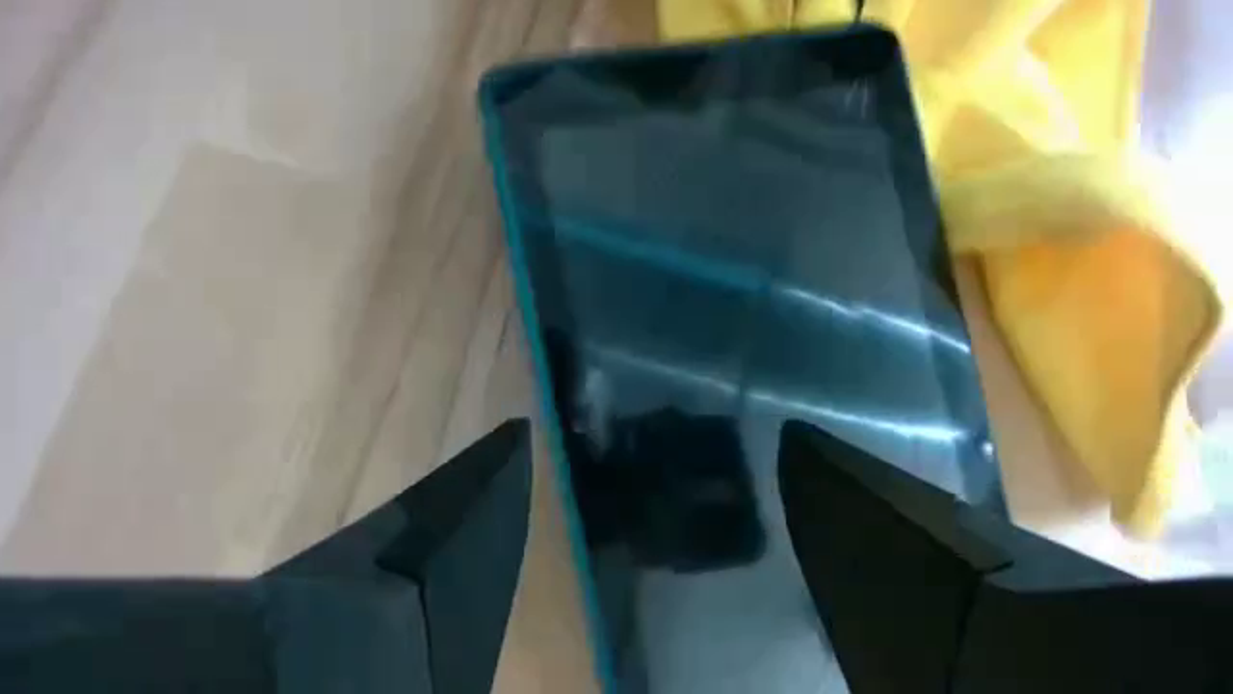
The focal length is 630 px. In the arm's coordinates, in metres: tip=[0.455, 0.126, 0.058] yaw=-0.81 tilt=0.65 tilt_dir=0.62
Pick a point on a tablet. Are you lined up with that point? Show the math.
Tablet: pixel (750, 290)
Where the gripper would land if lowered straight down: (665, 460)
Error right in the image ≈ 0.018 m
Error up in the image ≈ 0.034 m
Image right, in the arm's axes = (cos(yaw), sin(yaw)) = (cos(-0.81), sin(-0.81)) = (0.689, -0.724)
Image up, in the arm's axes = (-sin(yaw), cos(yaw)) = (0.724, 0.689)
Move = error right × image right + error up × image up = 0.018 × (0.689, -0.724) + 0.034 × (0.724, 0.689) = (0.037, 0.010) m
Target = tip + move = (0.455, 0.126) + (0.037, 0.010) = (0.492, 0.136) m
Length of the move = √(0.037² + 0.010²) = 0.038 m
Lined up (within 0.02 m)? 0.038 ≥ 0.02, so no
